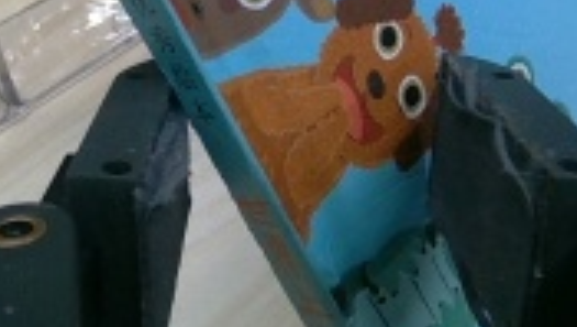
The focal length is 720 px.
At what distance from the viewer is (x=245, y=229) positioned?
0.809 feet

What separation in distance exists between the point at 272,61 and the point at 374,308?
37mm

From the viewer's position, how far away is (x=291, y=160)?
0.09 meters

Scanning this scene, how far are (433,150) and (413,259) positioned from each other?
0.02 metres

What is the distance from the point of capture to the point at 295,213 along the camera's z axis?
3.59 inches

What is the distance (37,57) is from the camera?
28.2cm

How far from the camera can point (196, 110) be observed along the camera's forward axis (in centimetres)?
8.6

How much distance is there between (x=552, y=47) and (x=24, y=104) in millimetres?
201

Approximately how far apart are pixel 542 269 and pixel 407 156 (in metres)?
0.03

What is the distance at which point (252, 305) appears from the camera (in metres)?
0.23

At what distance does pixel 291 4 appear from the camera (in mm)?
88

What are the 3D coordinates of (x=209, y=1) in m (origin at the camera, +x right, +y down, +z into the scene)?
(-0.009, -0.019, 0.081)

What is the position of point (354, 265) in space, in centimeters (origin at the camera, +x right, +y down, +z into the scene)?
(0.9, 1.3, 9.8)

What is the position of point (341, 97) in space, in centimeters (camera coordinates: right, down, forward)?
(0.7, -0.9, 9.4)

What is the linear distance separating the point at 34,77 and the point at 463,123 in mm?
224

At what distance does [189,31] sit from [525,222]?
0.04 meters

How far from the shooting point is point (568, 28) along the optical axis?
5.38 inches

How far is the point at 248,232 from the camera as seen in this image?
246mm
